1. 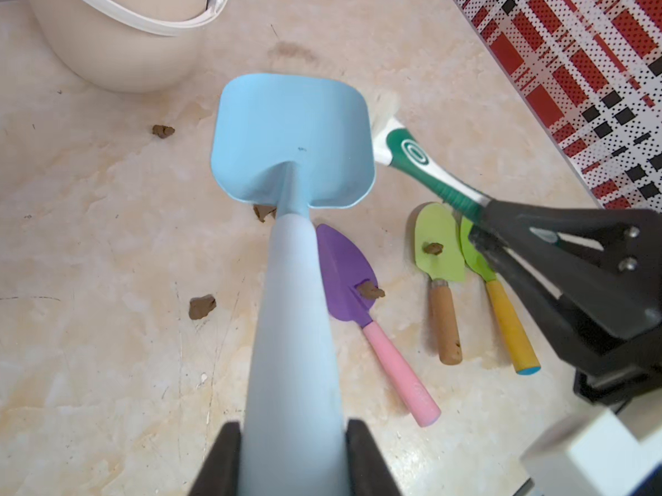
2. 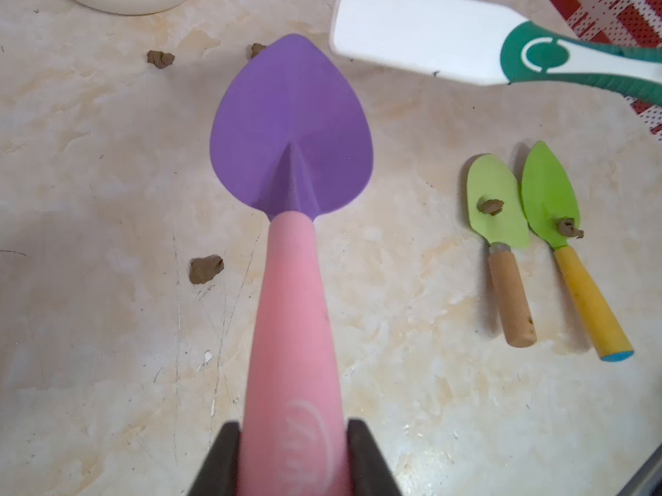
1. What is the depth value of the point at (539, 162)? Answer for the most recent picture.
About 429mm from the camera.
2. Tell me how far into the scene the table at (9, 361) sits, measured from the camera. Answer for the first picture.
Roughly 294mm.
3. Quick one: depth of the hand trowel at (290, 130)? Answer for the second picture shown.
Roughly 152mm.
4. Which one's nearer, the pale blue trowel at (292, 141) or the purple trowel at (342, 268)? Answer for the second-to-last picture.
The pale blue trowel is nearer.
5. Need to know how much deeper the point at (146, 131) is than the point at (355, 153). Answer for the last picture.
148mm behind.
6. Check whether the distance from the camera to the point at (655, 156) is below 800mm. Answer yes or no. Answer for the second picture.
Yes.
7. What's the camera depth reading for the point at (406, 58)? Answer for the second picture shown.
Its depth is about 183mm.
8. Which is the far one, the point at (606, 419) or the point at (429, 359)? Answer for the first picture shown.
The point at (429, 359), it's more distant.
